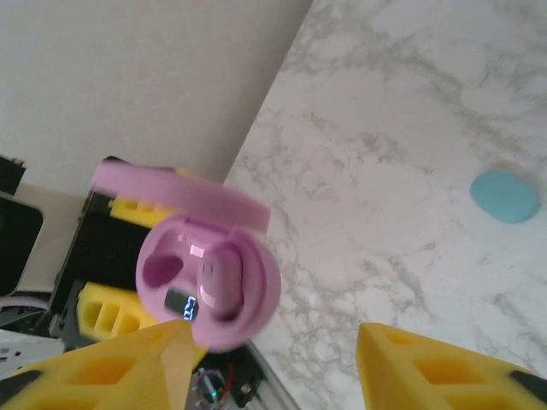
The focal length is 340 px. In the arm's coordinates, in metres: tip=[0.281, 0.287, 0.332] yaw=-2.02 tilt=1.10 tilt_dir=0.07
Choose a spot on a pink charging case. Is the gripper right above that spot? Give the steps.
Pink charging case: at (206, 272)
Spot straight below the gripper: (526, 347)
Offset right in the picture: about -0.017 m
Offset up in the picture: about 0.017 m
Picture right, in the arm's axes = (cos(yaw), sin(yaw)) = (cos(-2.02), sin(-2.02)) = (-0.434, -0.901)
Picture up, in the arm's axes = (-sin(yaw), cos(yaw)) = (0.901, -0.434)
Move = offset right * picture right + offset up * picture up = -0.017 * (-0.434, -0.901) + 0.017 * (0.901, -0.434) = (0.023, 0.008) m
New position = tip + move = (0.281, 0.287) + (0.023, 0.008) = (0.304, 0.295) m
Distance to move = sqrt(0.023^2 + 0.008^2) = 0.024 m
Lined up (within 0.02 m)? 0.024 >= 0.02, so no
